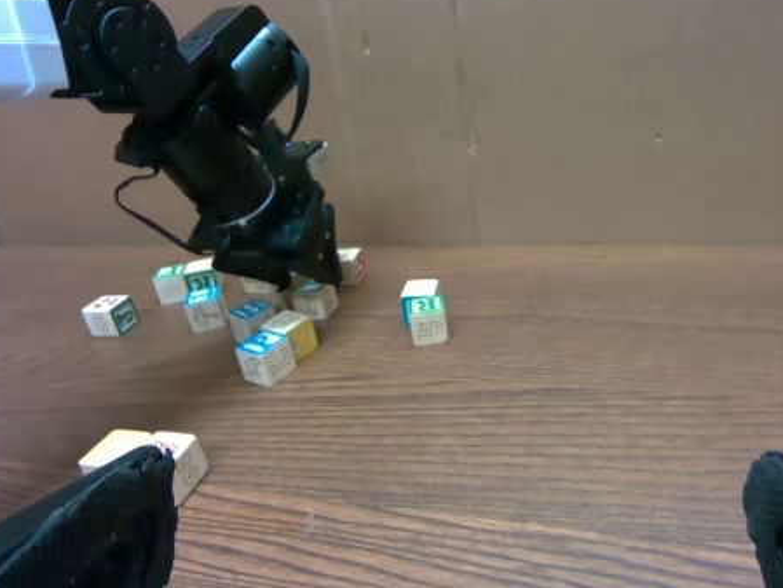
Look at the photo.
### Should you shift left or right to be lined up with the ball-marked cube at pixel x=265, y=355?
Confirmed: left.

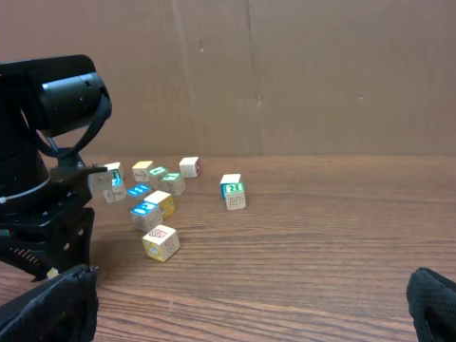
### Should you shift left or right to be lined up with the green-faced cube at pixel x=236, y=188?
Confirmed: left.

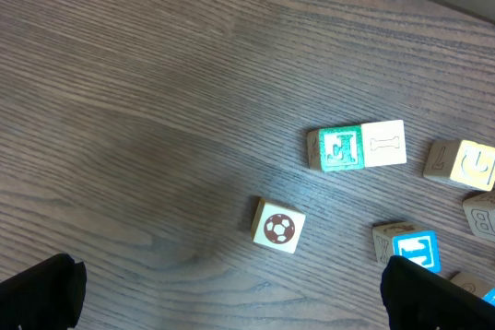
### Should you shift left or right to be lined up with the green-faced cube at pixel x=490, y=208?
Confirmed: right.

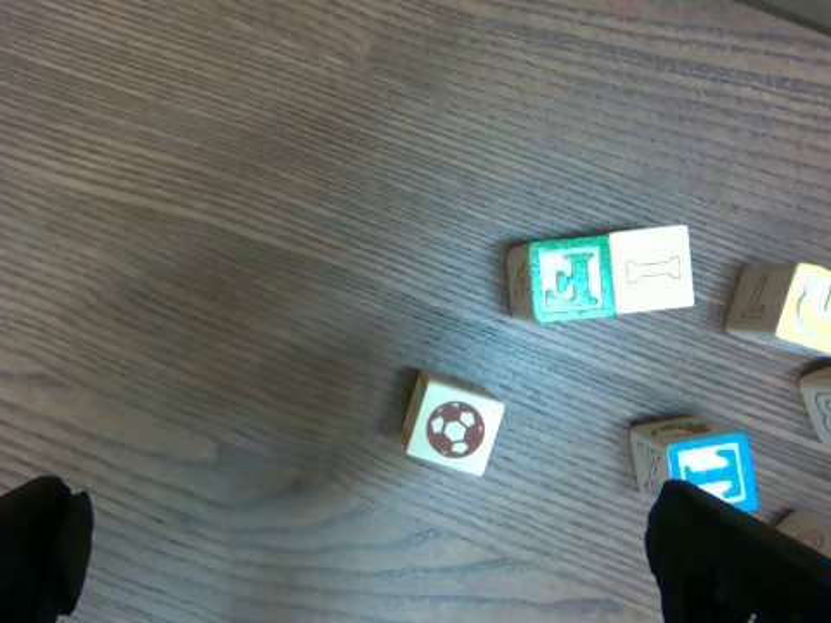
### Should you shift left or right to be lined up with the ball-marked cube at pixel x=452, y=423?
Confirmed: right.

